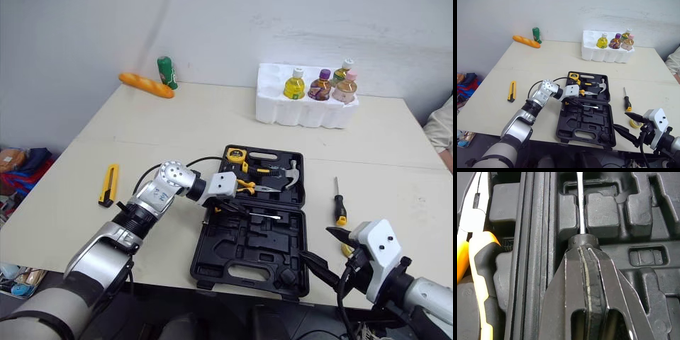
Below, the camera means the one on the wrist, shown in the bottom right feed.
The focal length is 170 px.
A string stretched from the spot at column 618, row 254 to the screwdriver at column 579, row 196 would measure 2 in.
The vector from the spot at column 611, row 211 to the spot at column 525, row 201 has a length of 2 in.
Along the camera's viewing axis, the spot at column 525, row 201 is 4 in out.
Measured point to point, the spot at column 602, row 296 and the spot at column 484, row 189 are 5 in apart.
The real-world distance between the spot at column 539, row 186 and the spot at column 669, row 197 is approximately 3 in.
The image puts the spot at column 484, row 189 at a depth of 5 in.
